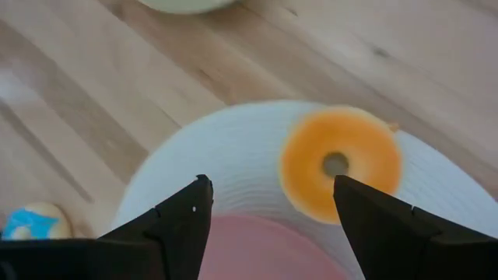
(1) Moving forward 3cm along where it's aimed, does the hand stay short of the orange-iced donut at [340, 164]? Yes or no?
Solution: yes
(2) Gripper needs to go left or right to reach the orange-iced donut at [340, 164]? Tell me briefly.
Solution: Right!
